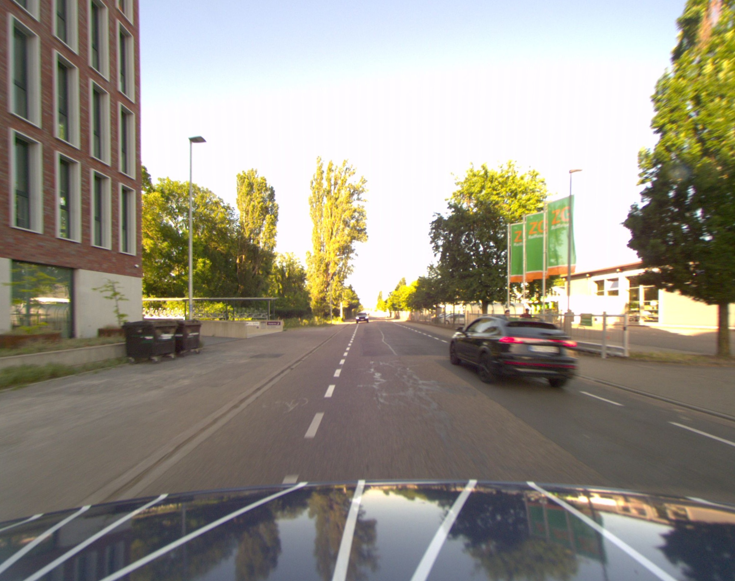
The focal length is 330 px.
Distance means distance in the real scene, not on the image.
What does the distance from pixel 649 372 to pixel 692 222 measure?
5.49 metres

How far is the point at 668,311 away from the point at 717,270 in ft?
90.9

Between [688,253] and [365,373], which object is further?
[688,253]

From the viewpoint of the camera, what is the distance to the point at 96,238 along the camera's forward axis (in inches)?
522

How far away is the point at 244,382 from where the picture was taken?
25.4 ft

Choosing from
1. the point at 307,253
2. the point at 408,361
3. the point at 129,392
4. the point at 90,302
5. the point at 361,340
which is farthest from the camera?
the point at 307,253

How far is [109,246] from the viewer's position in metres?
13.4

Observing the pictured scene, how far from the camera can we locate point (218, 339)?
20.1 meters

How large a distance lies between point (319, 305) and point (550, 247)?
4557 cm

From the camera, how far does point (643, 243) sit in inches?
513

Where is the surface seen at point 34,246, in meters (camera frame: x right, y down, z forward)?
(-10.62, -1.35, 10.42)

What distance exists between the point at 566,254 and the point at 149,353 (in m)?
17.2

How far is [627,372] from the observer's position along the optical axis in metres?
9.12

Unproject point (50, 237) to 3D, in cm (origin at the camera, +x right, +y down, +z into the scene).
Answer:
(-1057, -174, 1093)

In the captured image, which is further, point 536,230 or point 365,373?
point 536,230

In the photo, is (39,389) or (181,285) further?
(181,285)

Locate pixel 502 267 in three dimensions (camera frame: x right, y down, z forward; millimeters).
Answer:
(9323, -1497, 23193)

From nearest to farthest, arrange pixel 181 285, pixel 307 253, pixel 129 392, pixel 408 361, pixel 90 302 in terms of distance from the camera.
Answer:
pixel 129 392
pixel 408 361
pixel 90 302
pixel 181 285
pixel 307 253

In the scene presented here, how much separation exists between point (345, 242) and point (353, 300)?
23504 millimetres

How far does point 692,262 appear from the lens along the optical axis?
1264 cm

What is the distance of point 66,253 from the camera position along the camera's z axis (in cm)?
1148

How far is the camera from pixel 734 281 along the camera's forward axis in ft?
36.4

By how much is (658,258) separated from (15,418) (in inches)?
722
